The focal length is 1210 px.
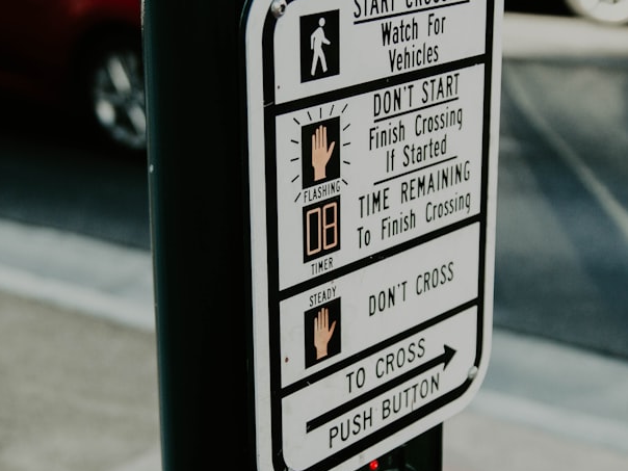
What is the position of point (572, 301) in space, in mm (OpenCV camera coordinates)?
(1225, 310, 5718)

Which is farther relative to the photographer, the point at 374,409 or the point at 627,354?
the point at 627,354

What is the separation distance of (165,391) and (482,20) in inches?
24.8

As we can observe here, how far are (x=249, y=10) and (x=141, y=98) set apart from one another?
22.0 feet

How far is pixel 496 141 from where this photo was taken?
1.71m

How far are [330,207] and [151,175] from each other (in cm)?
22

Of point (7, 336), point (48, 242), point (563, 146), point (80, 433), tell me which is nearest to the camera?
point (80, 433)

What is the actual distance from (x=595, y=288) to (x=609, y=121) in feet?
8.61

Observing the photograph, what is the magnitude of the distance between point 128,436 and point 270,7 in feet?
11.0

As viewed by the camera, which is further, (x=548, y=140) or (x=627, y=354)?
(x=548, y=140)

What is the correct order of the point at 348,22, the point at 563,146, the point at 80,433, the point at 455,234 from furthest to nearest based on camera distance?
the point at 563,146
the point at 80,433
the point at 455,234
the point at 348,22

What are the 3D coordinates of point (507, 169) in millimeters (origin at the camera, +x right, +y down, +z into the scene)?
(1187, -401, 7418)

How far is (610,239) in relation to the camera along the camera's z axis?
634 cm

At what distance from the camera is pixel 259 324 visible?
138cm

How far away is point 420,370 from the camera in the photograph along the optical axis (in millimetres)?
1645

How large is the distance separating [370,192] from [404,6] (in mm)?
225

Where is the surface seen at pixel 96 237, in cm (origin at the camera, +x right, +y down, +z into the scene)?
(-119, 1, 661)

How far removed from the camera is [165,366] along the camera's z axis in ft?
4.86

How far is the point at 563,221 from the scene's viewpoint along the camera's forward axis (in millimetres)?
6583

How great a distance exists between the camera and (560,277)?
19.6 feet

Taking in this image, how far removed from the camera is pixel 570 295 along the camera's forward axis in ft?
18.9

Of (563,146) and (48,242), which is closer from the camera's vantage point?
(48,242)

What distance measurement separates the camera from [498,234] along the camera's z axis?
257 inches
